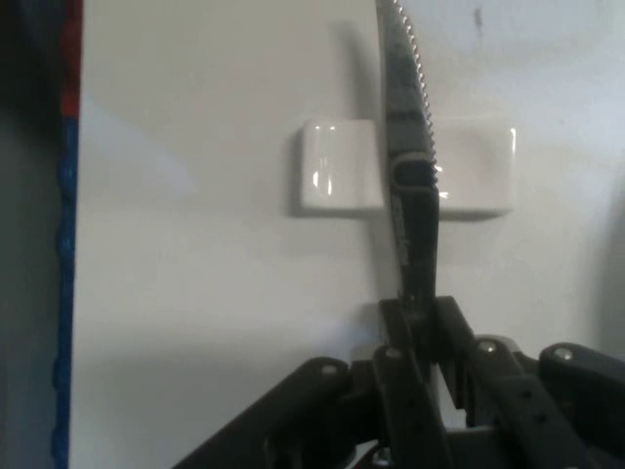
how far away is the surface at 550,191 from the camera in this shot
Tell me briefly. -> The surface at 550,191 has a depth from the camera of 0.211 m.
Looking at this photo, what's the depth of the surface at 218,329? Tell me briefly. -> The surface at 218,329 lies at roughly 0.217 m from the camera.
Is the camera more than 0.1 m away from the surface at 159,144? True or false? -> true
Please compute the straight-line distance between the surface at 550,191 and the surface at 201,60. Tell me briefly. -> Taking depth into account, the surface at 550,191 and the surface at 201,60 are 0.135 m apart.
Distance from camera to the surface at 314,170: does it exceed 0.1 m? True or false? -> true
